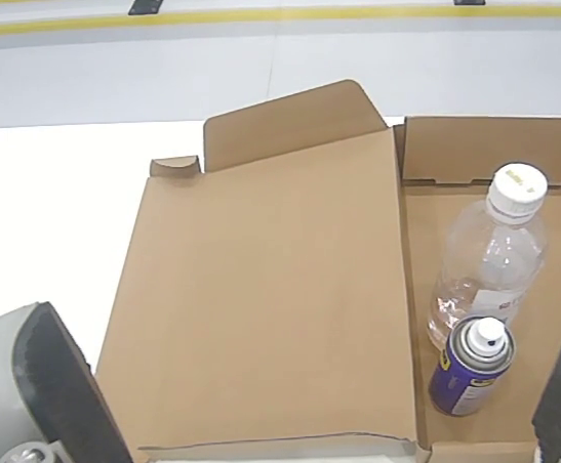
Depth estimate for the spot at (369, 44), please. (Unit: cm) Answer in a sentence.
In camera coordinates, the spot at (369, 44) has a depth of 214.4 centimeters.
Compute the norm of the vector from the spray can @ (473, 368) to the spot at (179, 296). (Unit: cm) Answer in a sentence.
The real-world distance between the spray can @ (473, 368) and the spot at (179, 296) is approximately 26.6 centimeters.
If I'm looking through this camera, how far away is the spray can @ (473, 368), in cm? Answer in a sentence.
Along the camera's viewing axis, the spray can @ (473, 368) is 29.9 centimeters out.
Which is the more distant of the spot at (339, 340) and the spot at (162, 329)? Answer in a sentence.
Out of the spot at (339, 340) and the spot at (162, 329), the one further from the camera is the spot at (162, 329).
